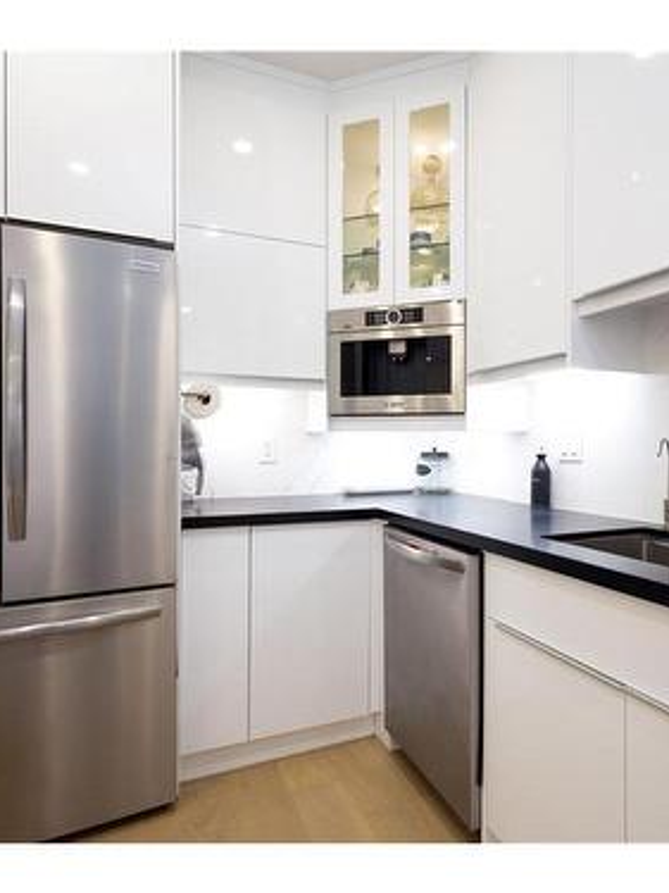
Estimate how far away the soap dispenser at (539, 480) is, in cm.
201.0
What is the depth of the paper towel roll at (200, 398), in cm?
207.2
